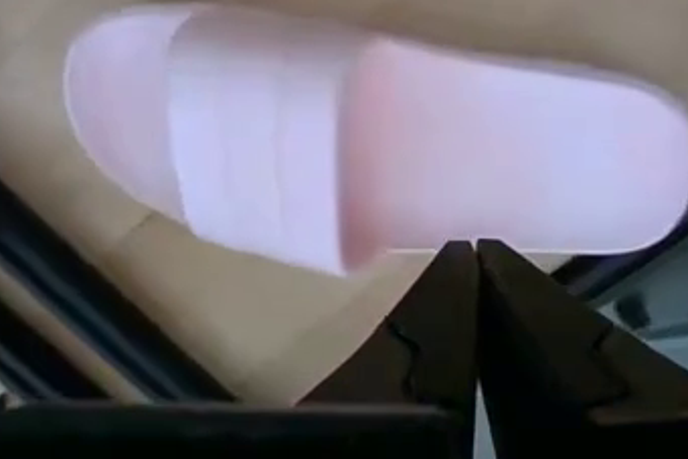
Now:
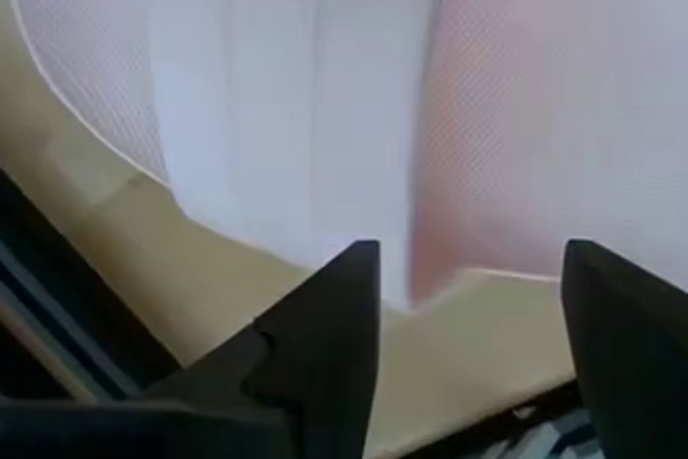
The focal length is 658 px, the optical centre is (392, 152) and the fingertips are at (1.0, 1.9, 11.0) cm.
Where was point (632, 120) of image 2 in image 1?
[467, 141]
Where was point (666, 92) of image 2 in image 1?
[485, 122]
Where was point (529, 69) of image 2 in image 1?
[400, 119]
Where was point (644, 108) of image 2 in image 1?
[473, 133]
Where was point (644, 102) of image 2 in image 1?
[473, 130]
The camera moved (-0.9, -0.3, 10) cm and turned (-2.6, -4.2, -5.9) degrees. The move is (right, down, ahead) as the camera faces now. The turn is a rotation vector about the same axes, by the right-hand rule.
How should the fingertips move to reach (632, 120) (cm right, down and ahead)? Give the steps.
Match in image 1: (467, 141)
Lens distortion: small
Corrected for the turn = (467, 141) rotated by (2.6, 4.2, 5.9) degrees = (519, 121)
Shift in x = 519 - 632 = -113 px
Pixels from centre = 519 - 392 = 127 px
Depth = (focal length × move right - pixels from centre × move ahead) / shift = (658 × (-0.9) - 127 × 10) / (-113) = (-592.2 - 1270) / (-113) = -1862.2 / (-113) = 16.5 cm
Right of the camera = (x - centre x) × depth / focal length = (632 - 392) × 16.5 / 658 = 6.0 cm
Down from the camera = (y - centre y) × depth / focal length = (120 - 152) × 16.5 / 658 = -0.8 cm
Offset = (right, down, depth) - fingertips = (6.0, -0.8, 16.5) - (1.0, 1.9, 11.0) = (5.0, -2.7, 5.5) cm
Between the fingers? no
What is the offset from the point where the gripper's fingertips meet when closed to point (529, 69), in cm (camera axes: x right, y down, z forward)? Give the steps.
Match in image 1: (400, 119)
Lens distortion: small
Corrected for the turn = (400, 119) rotated by (2.6, 4.2, 5.9) degrees = (453, 92)
Shift in x = 453 - 529 = -76 px
Pixels from centre = 453 - 392 = 61 px
Depth = (focal length × move right - pixels from centre × move ahead) / shift = (658 × (-0.9) - 61 × 10) / (-76) = (-592.2 - 610) / (-76) = -1202.2 / (-76) = 15.8 cm
Right of the camera = (x - centre x) × depth / focal length = (529 - 392) × 15.8 / 658 = 3.3 cm
Down from the camera = (y - centre y) × depth / focal length = (69 - 152) × 15.8 / 658 = -2.0 cm
Offset = (right, down, depth) - fingertips = (3.3, -2.0, 15.8) - (1.0, 1.9, 11.0) = (2.3, -3.9, 4.8) cm
Between the fingers? no
